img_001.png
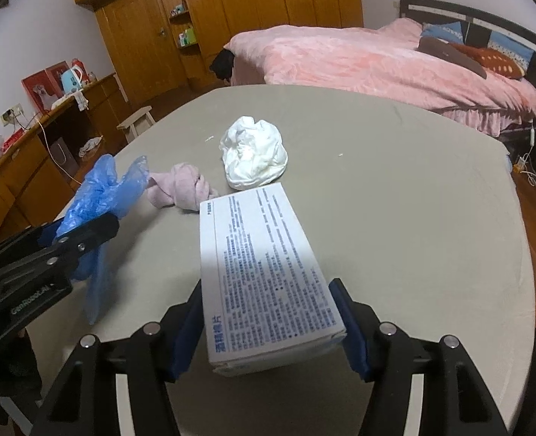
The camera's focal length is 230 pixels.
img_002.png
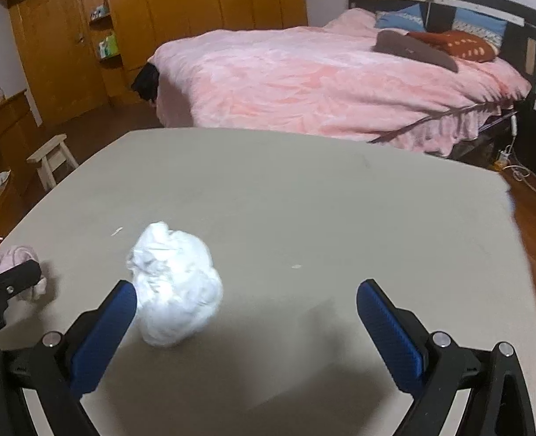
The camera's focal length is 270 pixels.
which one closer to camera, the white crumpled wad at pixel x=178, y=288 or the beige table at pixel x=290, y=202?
the white crumpled wad
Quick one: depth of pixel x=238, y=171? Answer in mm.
274 mm
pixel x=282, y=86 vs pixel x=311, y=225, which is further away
pixel x=282, y=86
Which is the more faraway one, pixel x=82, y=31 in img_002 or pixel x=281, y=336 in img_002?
pixel x=82, y=31 in img_002
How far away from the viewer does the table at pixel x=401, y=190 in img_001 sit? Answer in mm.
167 mm
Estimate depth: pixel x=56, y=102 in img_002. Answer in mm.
2326 mm
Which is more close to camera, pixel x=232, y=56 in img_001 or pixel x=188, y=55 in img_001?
pixel x=232, y=56 in img_001
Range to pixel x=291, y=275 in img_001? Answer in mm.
98 mm
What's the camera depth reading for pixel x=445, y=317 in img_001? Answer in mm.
97 mm
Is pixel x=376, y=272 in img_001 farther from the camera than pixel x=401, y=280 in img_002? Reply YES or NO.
NO
